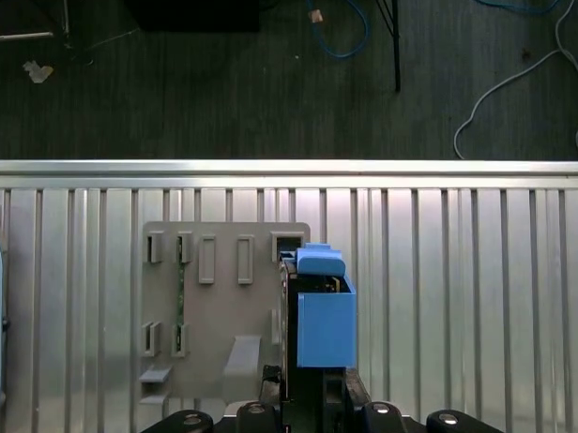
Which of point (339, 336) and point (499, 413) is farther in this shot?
point (499, 413)

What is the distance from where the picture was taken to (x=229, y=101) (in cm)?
130.5

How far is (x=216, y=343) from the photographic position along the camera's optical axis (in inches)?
17.76

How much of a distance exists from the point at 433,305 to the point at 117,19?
1.41 m

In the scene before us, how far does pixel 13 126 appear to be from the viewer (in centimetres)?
127.9

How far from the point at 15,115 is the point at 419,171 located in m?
1.41

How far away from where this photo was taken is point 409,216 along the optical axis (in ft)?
1.57

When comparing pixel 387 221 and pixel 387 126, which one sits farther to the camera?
pixel 387 126

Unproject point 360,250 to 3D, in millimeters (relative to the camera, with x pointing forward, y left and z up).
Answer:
(473, -91, -44)

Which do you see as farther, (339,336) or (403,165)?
(403,165)

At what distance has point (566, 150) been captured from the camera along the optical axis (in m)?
1.35

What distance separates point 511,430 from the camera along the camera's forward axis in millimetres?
467

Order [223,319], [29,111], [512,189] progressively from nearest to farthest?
[223,319]
[512,189]
[29,111]

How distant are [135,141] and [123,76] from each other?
23.8 cm

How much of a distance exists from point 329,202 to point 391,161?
0.10 metres

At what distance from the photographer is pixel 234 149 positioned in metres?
1.30

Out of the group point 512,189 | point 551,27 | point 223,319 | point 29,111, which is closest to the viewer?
point 223,319

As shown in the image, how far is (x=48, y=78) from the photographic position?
1.29m

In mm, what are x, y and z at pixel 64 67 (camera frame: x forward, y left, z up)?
(1295, 786, 524)

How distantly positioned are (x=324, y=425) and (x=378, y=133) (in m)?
1.28

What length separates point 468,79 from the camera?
4.409ft

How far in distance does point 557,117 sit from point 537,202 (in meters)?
1.15

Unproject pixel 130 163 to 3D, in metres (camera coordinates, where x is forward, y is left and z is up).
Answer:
(0.467, 0.199, 0.067)
